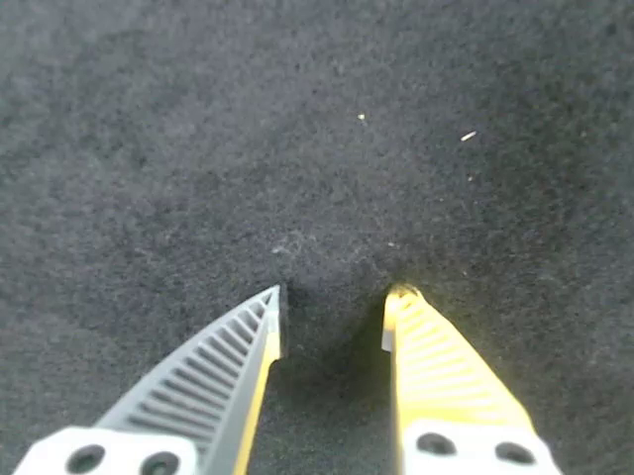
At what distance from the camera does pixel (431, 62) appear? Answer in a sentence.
It's roughly 9.3 cm from the lens.

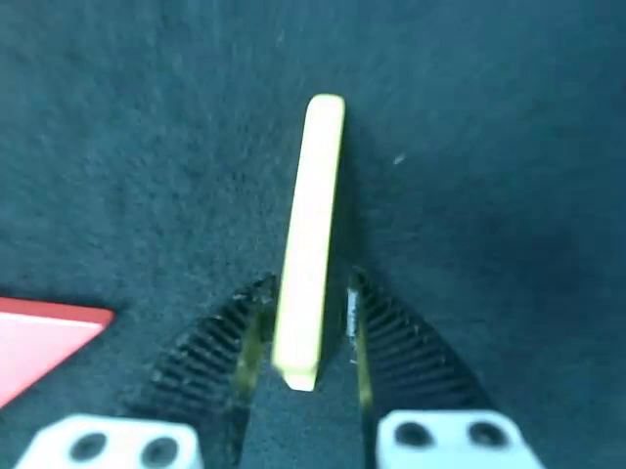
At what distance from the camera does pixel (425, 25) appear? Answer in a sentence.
It's roughly 10.7 cm from the lens.

